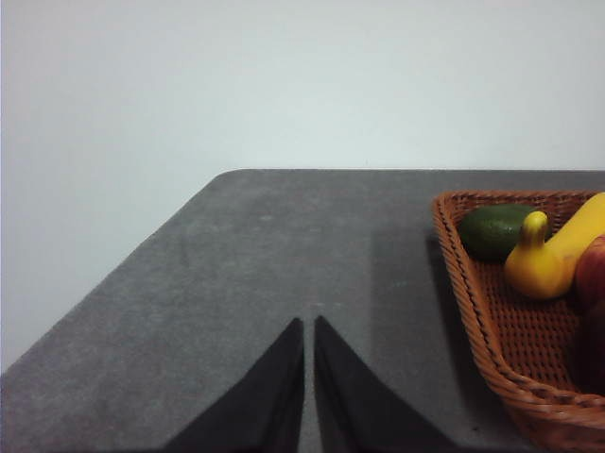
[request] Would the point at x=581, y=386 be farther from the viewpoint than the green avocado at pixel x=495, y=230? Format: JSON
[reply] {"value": false}
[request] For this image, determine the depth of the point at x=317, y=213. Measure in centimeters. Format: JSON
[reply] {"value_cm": 58.7}
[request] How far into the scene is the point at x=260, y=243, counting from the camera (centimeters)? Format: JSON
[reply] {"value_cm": 50.9}
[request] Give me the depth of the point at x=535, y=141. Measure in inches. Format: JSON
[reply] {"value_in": 27.6}
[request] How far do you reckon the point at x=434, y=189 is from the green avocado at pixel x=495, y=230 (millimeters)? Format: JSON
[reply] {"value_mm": 263}
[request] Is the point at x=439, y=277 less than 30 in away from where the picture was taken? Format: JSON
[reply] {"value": true}
